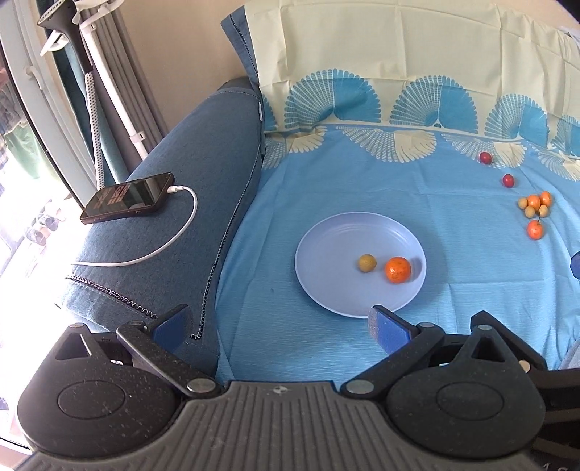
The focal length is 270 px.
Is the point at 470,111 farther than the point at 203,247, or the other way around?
the point at 470,111

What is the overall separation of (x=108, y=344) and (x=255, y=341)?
293 mm

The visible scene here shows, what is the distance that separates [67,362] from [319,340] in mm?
322

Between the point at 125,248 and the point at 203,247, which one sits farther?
the point at 203,247

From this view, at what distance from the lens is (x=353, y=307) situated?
355mm

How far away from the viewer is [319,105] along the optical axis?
630 mm

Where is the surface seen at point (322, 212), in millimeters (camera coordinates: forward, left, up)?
(501, -74, 57)

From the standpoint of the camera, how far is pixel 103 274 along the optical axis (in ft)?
0.87

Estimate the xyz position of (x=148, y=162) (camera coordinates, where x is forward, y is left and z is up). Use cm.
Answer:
(42.9, 24.3, 14.5)

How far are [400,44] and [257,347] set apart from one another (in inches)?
29.47

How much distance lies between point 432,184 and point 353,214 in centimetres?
21.5

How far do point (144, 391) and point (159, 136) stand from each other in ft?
3.62

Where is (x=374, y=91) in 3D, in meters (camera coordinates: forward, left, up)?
(0.596, -0.239, 0.394)

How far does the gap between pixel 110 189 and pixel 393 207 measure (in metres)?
0.51

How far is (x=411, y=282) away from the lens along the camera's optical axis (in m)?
0.36

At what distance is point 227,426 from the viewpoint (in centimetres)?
4.6

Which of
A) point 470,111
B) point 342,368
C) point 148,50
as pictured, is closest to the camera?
point 342,368

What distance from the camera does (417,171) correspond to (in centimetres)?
53.3

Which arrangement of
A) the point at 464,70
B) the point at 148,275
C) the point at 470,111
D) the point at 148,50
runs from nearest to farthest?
1. the point at 148,275
2. the point at 464,70
3. the point at 470,111
4. the point at 148,50

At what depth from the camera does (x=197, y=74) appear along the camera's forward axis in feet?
2.67

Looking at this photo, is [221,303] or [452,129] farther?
[452,129]

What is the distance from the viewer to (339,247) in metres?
0.43

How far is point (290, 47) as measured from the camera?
1.833 ft
